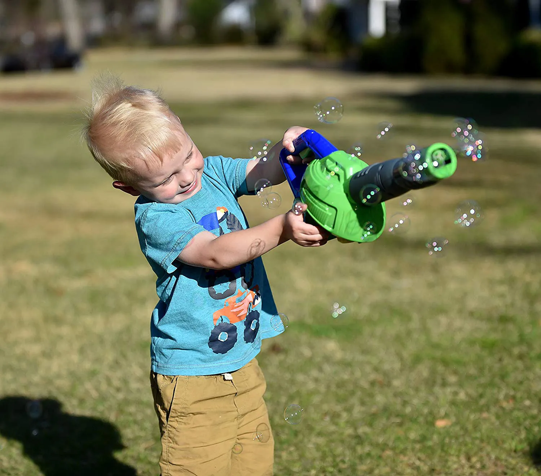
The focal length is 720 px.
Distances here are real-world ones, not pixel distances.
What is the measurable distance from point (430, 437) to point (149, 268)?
333 cm

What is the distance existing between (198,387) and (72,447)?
4.52 ft

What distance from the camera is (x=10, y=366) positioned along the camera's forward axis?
4.31 metres

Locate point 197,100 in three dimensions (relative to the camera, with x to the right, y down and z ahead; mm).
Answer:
(-1992, -3748, 19672)

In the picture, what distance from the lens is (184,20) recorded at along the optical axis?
58156 millimetres

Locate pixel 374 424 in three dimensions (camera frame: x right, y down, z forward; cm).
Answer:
(51, 92, 354)

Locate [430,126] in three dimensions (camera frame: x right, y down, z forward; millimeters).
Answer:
(2950, -2058, 13273)

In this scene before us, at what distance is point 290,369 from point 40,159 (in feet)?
29.0

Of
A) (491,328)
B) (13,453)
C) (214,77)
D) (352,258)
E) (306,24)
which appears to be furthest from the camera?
(306,24)

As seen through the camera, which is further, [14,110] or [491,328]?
[14,110]

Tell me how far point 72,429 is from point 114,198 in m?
5.57

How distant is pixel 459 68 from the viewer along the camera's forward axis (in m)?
23.6

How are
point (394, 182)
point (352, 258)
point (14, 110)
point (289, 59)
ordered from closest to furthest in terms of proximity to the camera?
point (394, 182)
point (352, 258)
point (14, 110)
point (289, 59)

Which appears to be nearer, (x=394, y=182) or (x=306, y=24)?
(x=394, y=182)

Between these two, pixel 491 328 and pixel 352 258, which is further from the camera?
pixel 352 258

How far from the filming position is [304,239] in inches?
84.9

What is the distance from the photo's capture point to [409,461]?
126 inches

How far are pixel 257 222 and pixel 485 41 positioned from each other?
1773 cm

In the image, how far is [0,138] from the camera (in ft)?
47.1

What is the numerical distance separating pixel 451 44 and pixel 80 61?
1876 centimetres

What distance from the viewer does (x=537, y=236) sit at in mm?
6477

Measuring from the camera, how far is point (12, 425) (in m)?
3.69

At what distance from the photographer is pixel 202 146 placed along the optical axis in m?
12.1
